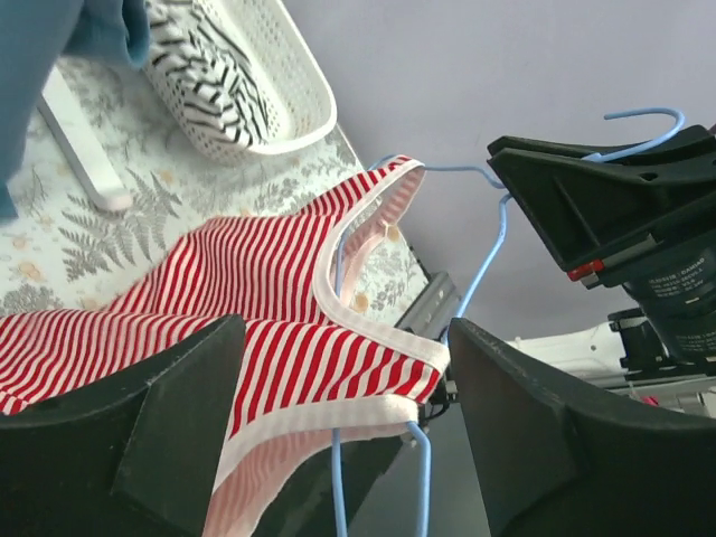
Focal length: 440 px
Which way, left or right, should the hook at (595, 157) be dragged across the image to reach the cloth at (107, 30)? left
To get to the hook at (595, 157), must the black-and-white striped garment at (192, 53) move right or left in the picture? right
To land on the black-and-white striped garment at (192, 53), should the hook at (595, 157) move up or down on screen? up
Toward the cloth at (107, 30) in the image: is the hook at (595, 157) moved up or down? up
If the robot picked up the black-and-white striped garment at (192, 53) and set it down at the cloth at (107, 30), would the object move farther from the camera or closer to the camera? closer
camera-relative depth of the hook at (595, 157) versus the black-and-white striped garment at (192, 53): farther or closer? closer
